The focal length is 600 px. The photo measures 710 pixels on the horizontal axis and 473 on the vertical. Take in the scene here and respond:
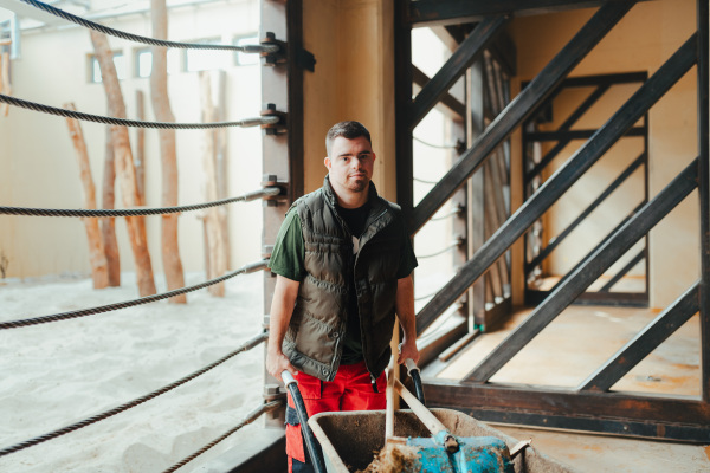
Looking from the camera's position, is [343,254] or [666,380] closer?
[343,254]

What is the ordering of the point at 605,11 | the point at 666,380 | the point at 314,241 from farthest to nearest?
the point at 666,380 > the point at 605,11 > the point at 314,241

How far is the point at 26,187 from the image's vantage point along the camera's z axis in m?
13.1

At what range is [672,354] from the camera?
4.98 m

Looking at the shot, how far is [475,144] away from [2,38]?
11300 millimetres

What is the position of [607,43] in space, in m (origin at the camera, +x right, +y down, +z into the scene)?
(2.97, -2.27, 7.02)

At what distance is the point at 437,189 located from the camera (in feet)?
11.5

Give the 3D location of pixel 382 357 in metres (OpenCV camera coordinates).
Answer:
(0.10, 0.44, 2.19)

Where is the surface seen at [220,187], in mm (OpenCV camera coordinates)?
(-2390, -874, 10641)

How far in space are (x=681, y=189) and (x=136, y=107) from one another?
34.5 feet

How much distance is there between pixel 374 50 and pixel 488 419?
2168mm

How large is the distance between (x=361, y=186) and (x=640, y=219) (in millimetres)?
1900

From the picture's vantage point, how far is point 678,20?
6504 mm

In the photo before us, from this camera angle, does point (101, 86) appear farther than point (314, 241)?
Yes

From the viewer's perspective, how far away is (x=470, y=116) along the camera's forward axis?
19.6 ft

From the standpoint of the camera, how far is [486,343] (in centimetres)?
542

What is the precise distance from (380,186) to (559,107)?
28.9ft

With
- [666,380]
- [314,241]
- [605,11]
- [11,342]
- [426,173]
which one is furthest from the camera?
[426,173]

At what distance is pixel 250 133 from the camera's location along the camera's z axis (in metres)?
12.2

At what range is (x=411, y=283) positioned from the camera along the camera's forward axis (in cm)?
234

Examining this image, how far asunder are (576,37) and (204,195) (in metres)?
8.04

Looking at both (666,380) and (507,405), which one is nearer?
(507,405)

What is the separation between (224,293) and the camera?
9508mm
